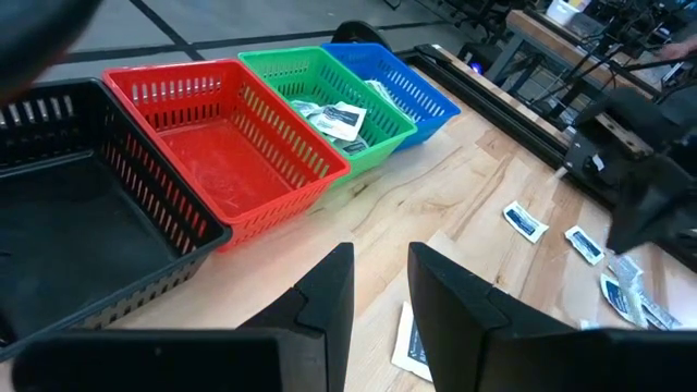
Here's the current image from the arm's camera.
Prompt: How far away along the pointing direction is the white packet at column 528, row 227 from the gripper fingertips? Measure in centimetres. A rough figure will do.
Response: About 28 centimetres

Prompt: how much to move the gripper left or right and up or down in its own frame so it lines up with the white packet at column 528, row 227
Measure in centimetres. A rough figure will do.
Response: Right 20 centimetres, down 12 centimetres

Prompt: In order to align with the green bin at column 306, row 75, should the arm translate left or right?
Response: Left

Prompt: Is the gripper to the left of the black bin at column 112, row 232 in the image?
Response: No

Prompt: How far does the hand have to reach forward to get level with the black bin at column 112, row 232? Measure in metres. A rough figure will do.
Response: About 0.10 metres

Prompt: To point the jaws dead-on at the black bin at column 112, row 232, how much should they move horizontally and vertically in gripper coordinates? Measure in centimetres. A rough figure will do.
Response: Left 16 centimetres, down 4 centimetres

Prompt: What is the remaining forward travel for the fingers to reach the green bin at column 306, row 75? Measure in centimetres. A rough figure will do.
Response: About 32 centimetres

